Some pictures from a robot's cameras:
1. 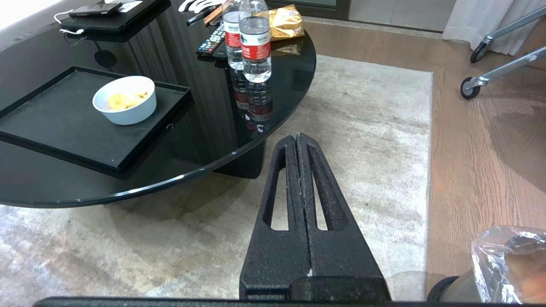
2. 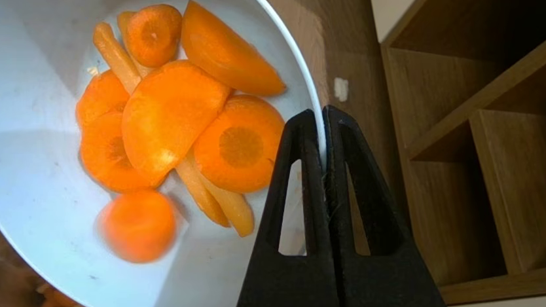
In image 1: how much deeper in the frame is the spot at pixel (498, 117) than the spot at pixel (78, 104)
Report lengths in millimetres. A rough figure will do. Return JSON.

{"answer_mm": 579}

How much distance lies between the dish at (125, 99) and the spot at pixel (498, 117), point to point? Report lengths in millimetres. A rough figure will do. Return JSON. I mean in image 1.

{"answer_mm": 1436}

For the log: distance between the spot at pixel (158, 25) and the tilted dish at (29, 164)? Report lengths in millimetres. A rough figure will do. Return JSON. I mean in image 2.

{"answer_mm": 70}

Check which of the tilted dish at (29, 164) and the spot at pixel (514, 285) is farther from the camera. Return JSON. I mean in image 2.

{"answer": "spot at pixel (514, 285)"}

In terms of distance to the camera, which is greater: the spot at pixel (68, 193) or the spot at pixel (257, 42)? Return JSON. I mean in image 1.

{"answer": "spot at pixel (257, 42)"}

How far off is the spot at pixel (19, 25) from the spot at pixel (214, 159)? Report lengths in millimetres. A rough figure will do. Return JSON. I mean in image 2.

{"answer_mm": 78}

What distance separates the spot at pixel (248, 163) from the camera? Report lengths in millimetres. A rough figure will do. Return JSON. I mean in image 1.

{"answer_mm": 1007}

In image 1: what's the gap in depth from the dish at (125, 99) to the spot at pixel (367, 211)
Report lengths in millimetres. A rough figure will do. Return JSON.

{"answer_mm": 303}

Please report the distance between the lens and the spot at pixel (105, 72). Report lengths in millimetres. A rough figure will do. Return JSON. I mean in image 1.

{"answer_mm": 684}

